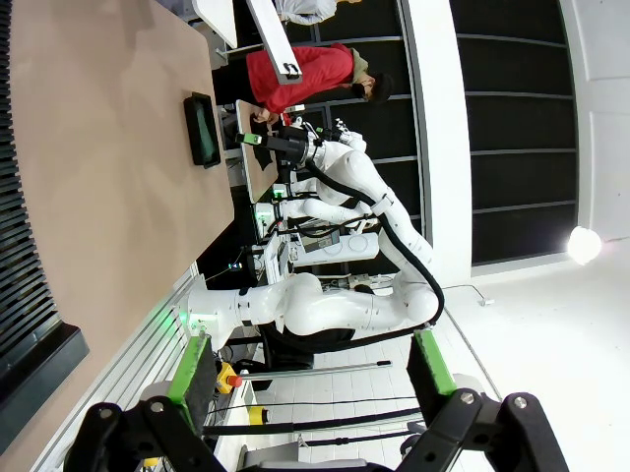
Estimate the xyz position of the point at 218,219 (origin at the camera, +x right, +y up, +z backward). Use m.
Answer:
(-0.260, 0.059, -0.941)

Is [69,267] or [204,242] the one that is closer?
[69,267]

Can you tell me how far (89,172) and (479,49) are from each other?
16.982 feet

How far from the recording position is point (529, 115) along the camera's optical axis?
14.240ft

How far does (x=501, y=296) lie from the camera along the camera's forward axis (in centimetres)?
444.3

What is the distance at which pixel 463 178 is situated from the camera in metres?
4.516

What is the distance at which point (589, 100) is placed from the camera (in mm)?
3878

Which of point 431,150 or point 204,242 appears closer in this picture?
point 204,242

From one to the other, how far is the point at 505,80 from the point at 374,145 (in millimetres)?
2189

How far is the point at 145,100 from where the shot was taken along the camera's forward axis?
1.859ft

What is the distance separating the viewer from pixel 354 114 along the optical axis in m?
4.479

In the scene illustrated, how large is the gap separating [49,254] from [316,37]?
4645mm

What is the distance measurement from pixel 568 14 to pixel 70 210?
20.689 feet

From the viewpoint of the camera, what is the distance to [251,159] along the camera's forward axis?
200.0 cm

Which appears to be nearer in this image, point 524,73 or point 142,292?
point 142,292

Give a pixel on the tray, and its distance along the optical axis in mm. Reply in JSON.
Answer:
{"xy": [202, 129], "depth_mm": 842}

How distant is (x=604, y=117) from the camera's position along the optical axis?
362.5cm

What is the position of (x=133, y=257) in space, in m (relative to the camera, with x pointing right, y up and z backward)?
(-0.279, -0.024, -0.503)
